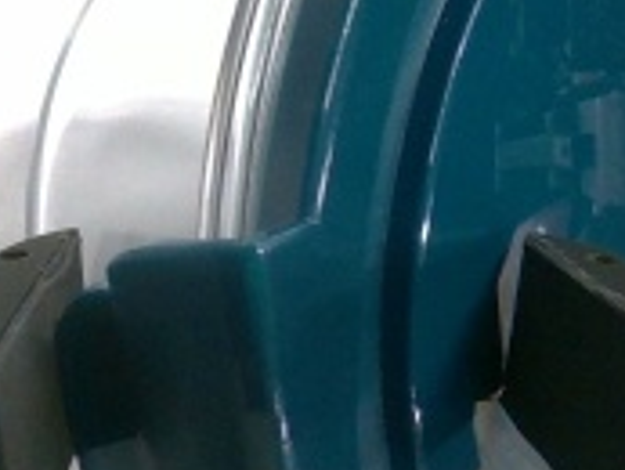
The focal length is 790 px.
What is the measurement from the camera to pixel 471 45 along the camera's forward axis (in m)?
0.101

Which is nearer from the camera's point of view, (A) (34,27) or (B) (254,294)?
(B) (254,294)

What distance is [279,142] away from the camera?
87mm

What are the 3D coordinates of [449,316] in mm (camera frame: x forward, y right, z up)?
(102, 18, -11)

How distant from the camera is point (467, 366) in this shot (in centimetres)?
10.7

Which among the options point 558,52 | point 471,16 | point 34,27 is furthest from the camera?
point 34,27

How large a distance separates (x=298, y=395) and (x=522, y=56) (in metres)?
0.060

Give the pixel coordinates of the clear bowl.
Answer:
[142,110]

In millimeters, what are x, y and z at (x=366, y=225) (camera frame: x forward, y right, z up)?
(90, 6, 1)

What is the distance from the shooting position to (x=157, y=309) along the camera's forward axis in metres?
0.082

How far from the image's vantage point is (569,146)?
0.436ft

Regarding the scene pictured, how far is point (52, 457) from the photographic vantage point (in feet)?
0.286

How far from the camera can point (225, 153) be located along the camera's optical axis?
91 mm

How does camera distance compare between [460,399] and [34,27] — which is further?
[34,27]

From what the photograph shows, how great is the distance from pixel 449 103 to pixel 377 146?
1.2cm

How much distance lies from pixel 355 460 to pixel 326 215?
0.029 metres

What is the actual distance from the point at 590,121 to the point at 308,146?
0.243ft

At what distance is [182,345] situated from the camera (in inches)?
3.21
